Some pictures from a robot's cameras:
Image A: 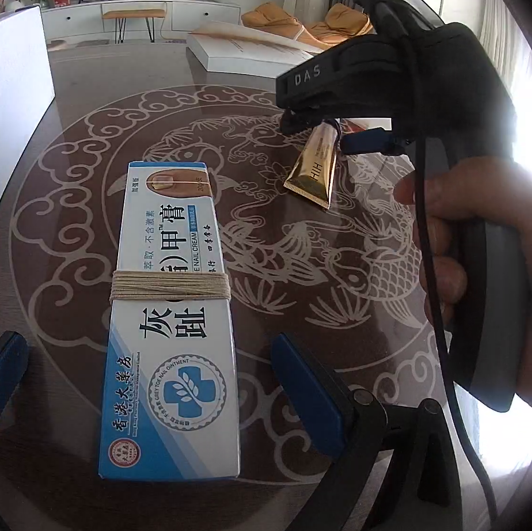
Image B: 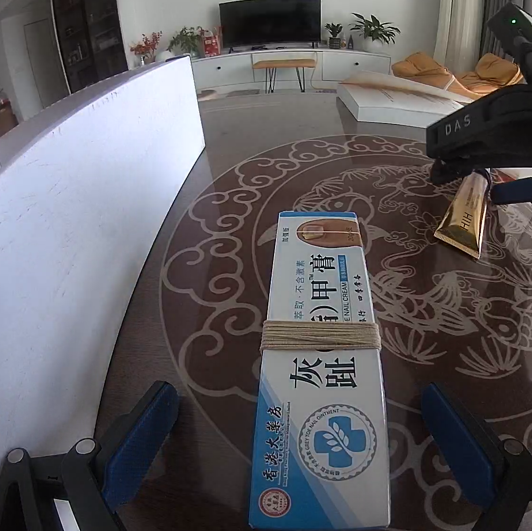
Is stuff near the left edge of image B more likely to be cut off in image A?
yes
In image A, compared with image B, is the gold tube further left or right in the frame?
left
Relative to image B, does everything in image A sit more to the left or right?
left
